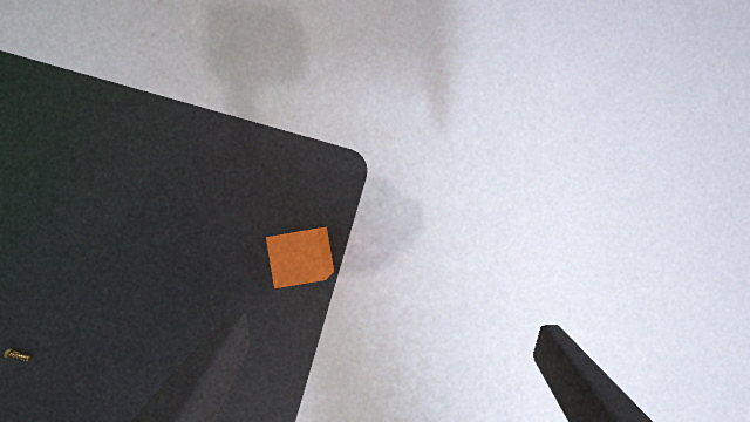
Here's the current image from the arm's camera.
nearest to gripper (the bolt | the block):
the block
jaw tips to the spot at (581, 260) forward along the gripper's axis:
12.4 centimetres
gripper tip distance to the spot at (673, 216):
25.5 centimetres
